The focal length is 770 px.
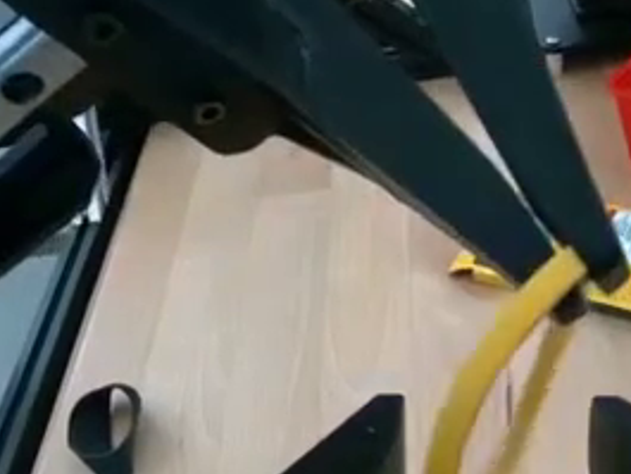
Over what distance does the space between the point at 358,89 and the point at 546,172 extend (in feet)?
0.076

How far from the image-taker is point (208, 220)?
50.2 cm

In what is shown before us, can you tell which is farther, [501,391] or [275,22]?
[501,391]

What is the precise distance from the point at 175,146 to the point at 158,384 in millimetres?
218

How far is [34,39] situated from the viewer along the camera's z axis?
5.02 inches

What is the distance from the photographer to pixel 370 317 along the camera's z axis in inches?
15.89

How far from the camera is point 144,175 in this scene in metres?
0.556

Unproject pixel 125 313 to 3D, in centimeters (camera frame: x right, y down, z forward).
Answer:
(-10.5, 4.4, 45.6)

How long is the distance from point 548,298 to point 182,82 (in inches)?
2.76

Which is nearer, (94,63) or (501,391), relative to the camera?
(94,63)

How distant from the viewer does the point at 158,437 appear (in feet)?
1.256

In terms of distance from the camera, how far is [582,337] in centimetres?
35.8

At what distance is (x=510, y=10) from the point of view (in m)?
0.084

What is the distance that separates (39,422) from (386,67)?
0.375m

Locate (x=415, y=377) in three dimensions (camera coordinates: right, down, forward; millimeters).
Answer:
(49, 68, 368)

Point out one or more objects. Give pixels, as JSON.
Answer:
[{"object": "yellow rubber band", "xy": [482, 410]}]

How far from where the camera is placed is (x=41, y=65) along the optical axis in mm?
130

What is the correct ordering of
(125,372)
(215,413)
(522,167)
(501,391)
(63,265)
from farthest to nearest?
(63,265)
(125,372)
(215,413)
(501,391)
(522,167)
